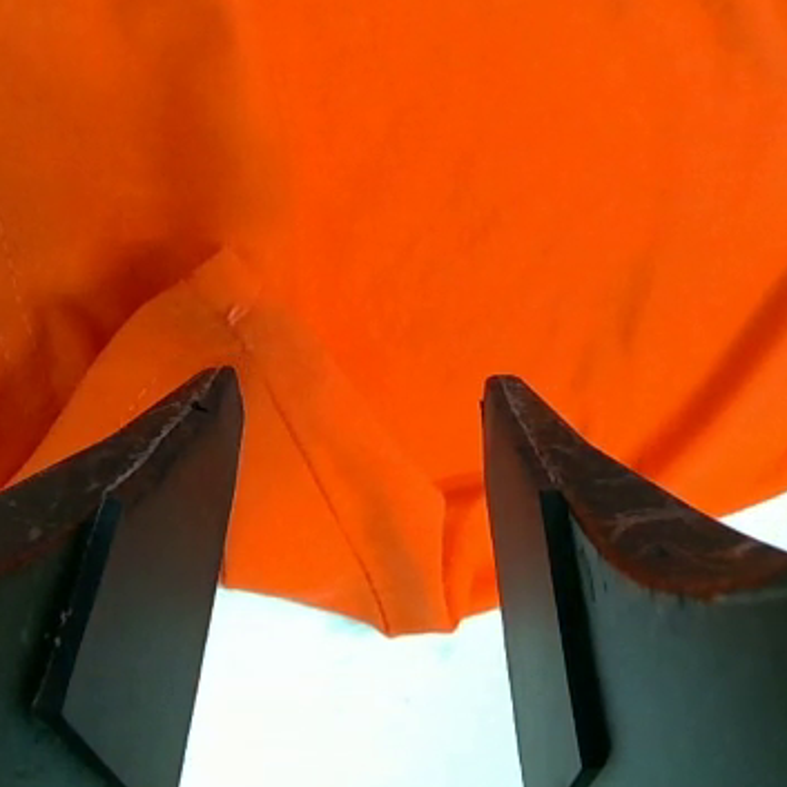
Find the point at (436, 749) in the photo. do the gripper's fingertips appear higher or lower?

higher

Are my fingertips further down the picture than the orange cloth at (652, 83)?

yes

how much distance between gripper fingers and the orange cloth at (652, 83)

6.4 inches

